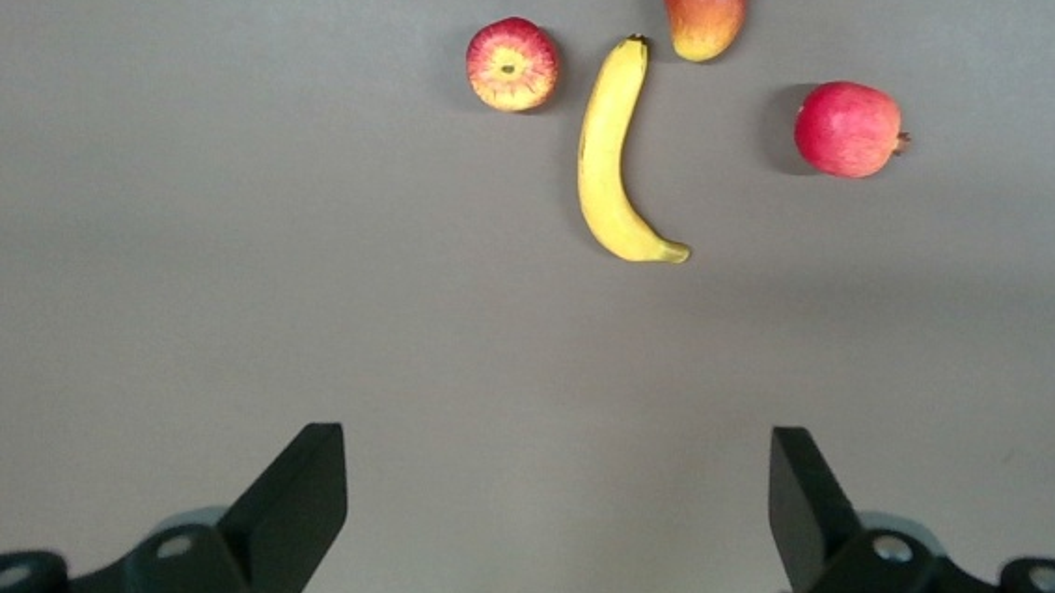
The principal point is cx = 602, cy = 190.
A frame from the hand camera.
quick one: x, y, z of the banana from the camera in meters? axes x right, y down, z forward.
(0.007, 0.020, 0.592)
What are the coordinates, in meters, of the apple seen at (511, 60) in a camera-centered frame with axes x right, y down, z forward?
(-0.069, -0.099, 0.548)
